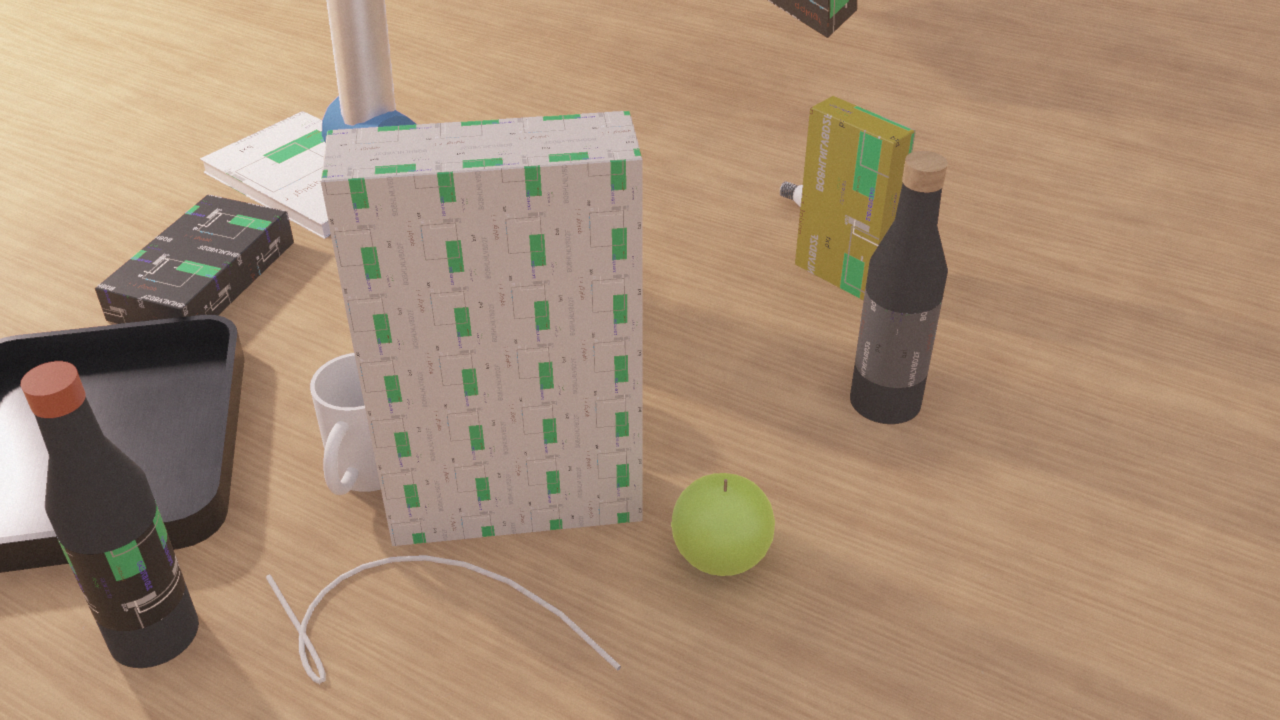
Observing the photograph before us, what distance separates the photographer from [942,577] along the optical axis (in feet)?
2.85

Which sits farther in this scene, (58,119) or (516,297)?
(58,119)

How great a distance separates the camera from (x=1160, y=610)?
0.85 m

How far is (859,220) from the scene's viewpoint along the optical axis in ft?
3.55

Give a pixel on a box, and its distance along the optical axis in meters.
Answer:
(197, 262), 1.110 meters

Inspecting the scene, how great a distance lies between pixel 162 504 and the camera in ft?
3.03

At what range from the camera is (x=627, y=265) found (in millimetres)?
760

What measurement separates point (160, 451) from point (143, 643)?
0.21 m

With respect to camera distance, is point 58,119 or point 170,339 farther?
point 58,119

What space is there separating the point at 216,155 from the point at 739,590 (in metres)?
0.79

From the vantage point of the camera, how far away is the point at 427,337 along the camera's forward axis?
77.5cm

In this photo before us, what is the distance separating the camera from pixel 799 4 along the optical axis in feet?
4.53

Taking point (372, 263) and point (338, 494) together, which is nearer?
point (372, 263)

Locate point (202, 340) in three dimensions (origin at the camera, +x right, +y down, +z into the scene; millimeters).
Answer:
(-389, -17, 1072)

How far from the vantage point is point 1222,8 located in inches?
64.39

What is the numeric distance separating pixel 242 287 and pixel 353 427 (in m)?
0.31

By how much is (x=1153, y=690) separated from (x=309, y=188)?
35.81 inches

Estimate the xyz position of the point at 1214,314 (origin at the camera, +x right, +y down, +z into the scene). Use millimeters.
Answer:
(529, -42, 1110)
